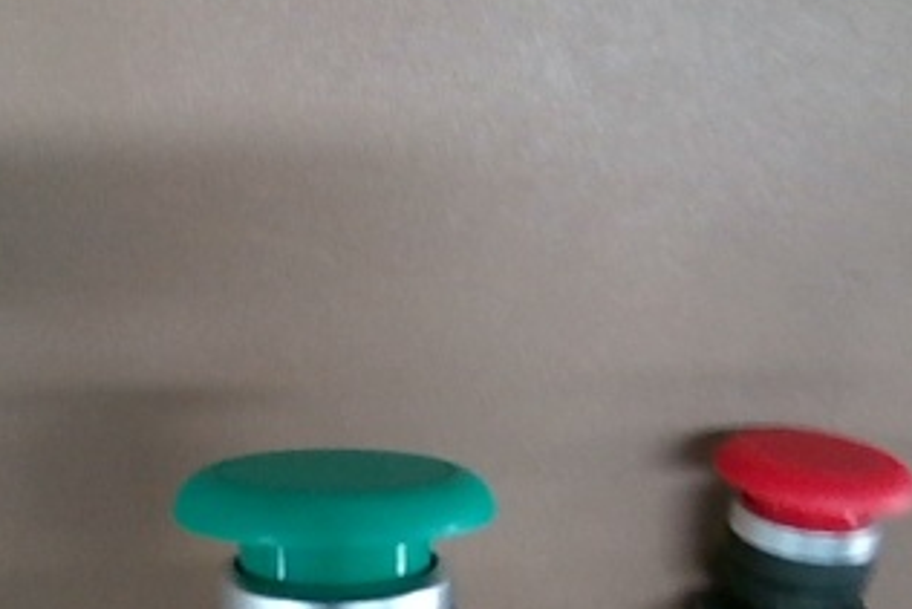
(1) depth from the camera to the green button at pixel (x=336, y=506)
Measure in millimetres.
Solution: 128 millimetres.
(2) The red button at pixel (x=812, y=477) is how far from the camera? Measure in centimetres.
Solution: 21.4 centimetres.
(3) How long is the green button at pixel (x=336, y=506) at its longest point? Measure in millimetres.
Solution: 38 millimetres.
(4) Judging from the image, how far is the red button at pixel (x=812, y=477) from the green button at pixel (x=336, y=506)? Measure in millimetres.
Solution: 121 millimetres.
